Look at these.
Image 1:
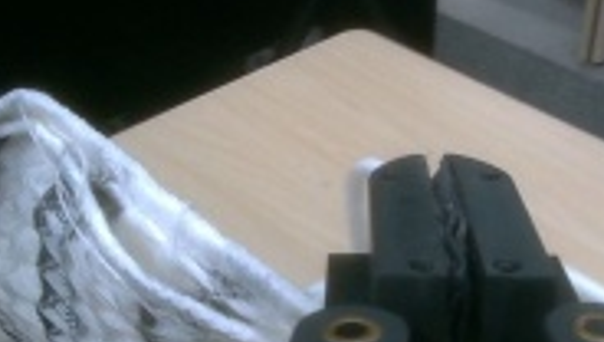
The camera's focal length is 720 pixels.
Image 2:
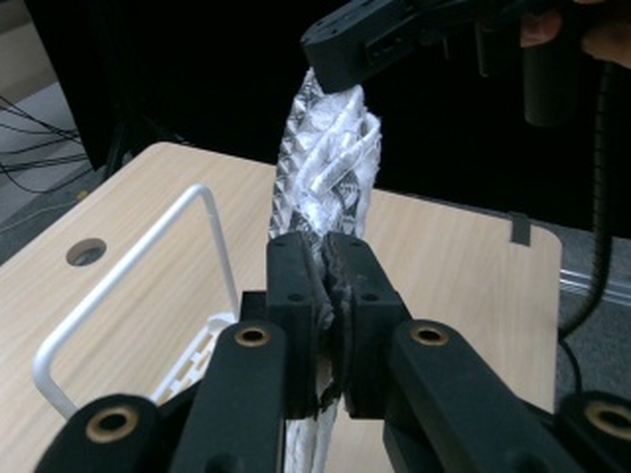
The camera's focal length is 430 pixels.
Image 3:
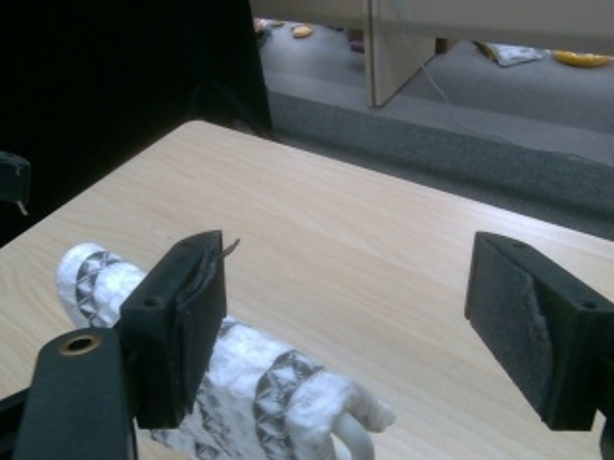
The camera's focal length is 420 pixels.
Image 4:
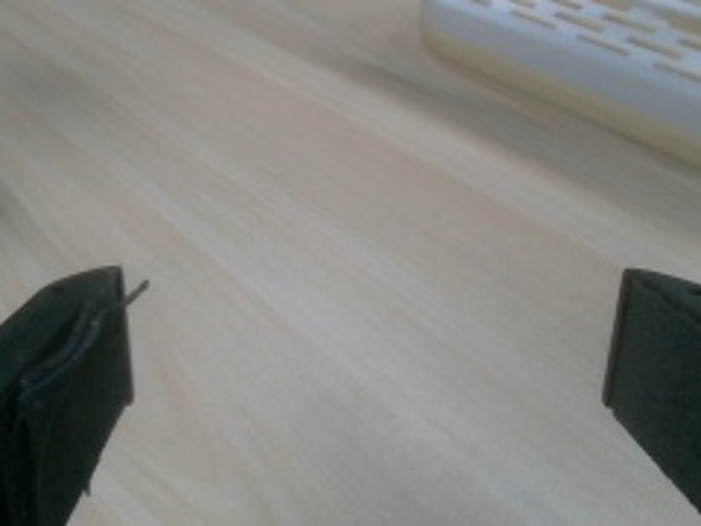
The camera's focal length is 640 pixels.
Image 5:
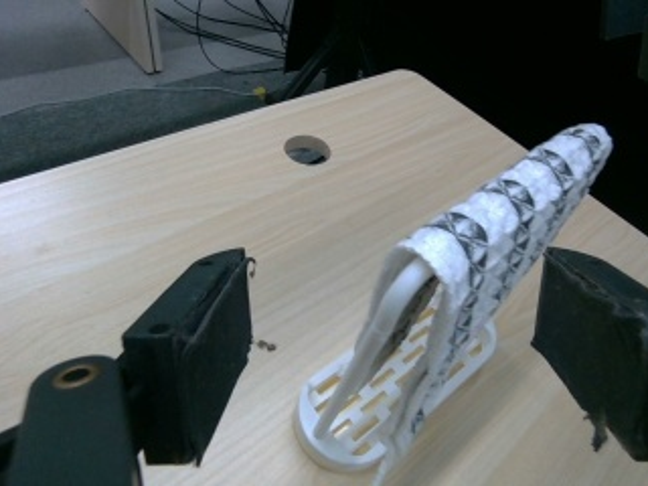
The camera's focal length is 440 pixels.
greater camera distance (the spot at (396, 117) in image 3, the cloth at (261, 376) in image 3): The spot at (396, 117) in image 3
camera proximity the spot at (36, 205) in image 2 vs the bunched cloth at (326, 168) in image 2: The bunched cloth at (326, 168) in image 2
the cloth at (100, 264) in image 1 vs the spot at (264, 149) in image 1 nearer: The cloth at (100, 264) in image 1
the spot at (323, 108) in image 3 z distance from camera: 183.8cm
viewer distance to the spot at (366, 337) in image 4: 19.1cm
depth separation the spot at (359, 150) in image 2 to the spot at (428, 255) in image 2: 33.2cm
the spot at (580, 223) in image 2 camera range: 120.7cm
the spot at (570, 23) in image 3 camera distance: 120.5cm
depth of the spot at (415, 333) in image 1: 7.8cm
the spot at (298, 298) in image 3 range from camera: 39.2cm
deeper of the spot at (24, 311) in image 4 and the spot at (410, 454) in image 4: The spot at (410, 454) in image 4
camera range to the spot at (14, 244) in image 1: 15.2cm
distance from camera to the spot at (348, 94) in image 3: 188.0cm
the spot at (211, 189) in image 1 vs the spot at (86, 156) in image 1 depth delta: 43.8cm
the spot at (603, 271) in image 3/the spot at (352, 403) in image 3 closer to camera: The spot at (352, 403) in image 3
